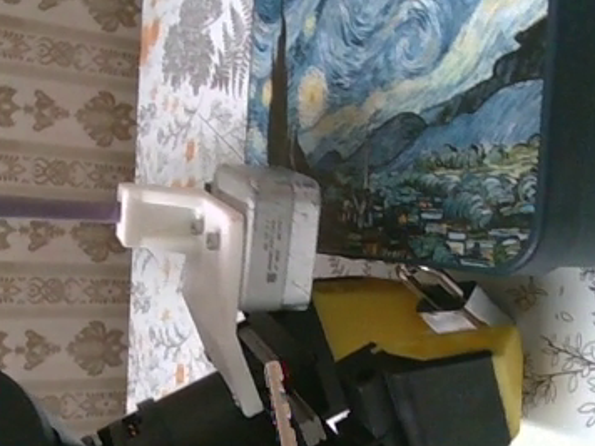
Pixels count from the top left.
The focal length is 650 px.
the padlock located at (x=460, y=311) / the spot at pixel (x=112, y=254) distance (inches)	25.0
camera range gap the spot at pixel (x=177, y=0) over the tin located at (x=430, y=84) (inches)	17.8
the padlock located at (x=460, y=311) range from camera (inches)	9.7
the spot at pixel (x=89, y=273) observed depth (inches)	31.4
